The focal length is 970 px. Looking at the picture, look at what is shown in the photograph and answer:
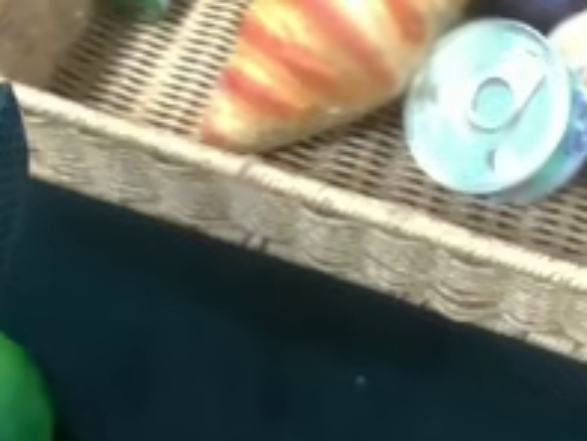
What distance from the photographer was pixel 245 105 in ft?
1.254

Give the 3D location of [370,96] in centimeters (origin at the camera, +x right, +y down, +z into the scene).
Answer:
(3.0, -4.8, 37.4)

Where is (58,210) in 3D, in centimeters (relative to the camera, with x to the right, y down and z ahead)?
(-10.0, -0.5, 41.5)

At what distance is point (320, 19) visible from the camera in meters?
0.361

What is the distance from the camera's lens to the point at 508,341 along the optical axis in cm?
37.6

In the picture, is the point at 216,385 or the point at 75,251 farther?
the point at 75,251

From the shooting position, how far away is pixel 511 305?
1.173ft

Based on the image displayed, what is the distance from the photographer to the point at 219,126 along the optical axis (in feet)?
1.286

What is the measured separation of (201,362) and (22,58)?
150 mm

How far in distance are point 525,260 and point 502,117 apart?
66mm

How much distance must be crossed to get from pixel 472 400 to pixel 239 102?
14.5 cm

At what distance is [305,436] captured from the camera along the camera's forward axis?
366 millimetres

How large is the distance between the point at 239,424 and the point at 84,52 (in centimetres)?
19.0

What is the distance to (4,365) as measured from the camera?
0.337 meters

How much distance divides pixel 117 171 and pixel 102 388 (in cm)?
8.5

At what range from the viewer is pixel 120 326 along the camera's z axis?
0.390 metres

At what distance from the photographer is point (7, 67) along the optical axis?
1.316 feet

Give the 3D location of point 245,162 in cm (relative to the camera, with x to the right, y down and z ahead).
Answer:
(-1.7, -2.1, 34.1)

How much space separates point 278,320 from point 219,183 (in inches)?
2.47
